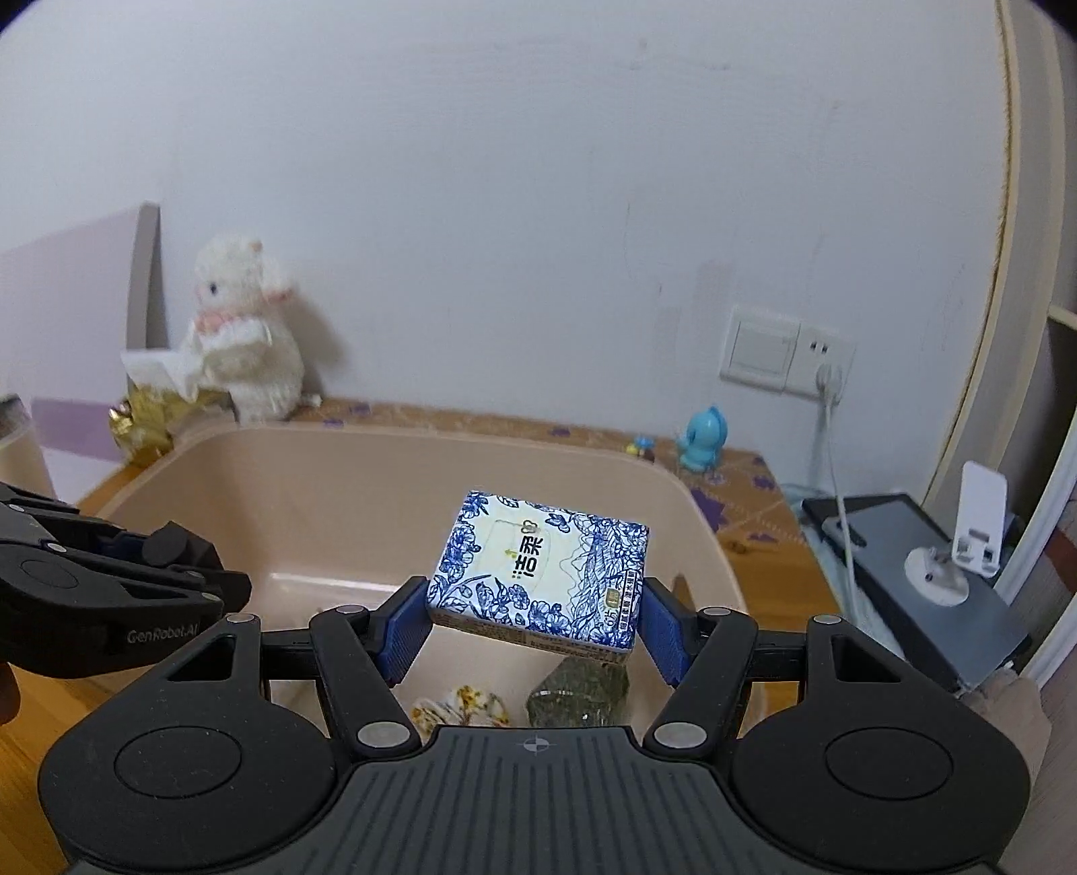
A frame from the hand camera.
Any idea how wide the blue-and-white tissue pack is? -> Just about 5.6 cm.
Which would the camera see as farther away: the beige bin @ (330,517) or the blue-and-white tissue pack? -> the beige bin
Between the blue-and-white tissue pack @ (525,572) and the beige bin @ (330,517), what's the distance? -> About 22.1 cm.
